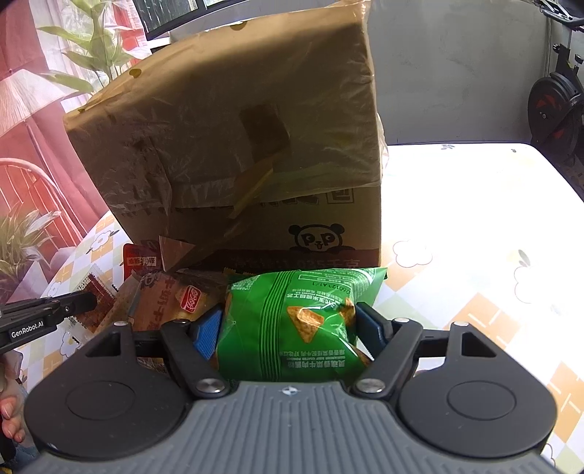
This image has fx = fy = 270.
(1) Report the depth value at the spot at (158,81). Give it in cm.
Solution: Approx. 14.6cm.
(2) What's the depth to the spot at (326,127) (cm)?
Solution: Approx. 15.8cm.
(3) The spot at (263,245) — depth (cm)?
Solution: Approx. 25.4cm.
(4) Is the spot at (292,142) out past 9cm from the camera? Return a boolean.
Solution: True
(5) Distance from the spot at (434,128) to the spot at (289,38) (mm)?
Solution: Approx. 1577mm.
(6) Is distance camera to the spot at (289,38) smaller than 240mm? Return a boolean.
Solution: True
